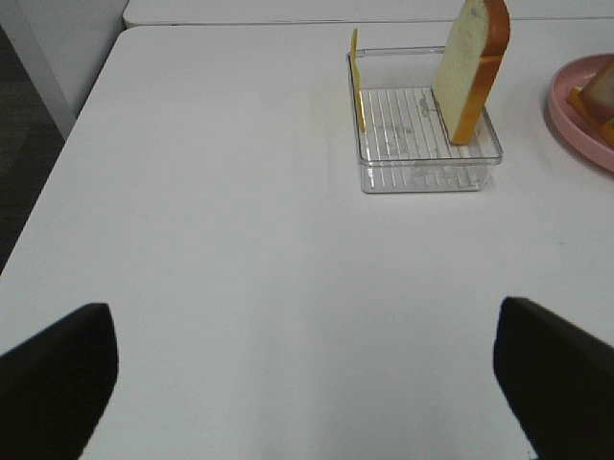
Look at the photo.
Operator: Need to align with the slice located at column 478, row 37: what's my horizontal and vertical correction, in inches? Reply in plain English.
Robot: To point right at the slice located at column 478, row 37, I need to shift 6.6 inches to the right and 2.5 inches up.
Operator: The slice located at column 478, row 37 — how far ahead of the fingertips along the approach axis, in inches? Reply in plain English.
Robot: The forward offset of the slice located at column 478, row 37 from the gripper's fingertips along the tool axis is 14.7 inches.
